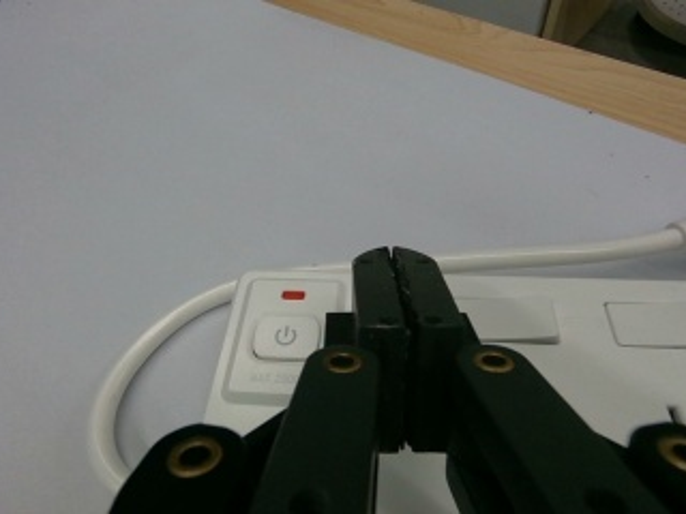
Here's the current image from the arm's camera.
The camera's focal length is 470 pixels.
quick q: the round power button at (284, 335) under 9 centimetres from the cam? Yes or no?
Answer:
No.
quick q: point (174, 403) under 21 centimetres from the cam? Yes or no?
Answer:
Yes.
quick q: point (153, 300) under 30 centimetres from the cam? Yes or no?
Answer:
Yes.
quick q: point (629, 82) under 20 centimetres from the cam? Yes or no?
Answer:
No.
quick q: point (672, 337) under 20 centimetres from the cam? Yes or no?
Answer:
Yes.
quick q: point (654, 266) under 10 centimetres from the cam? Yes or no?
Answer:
No.
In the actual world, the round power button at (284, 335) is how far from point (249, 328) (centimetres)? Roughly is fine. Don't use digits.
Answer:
One centimetre.
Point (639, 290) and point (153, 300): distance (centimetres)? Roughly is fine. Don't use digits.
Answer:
Sixteen centimetres.
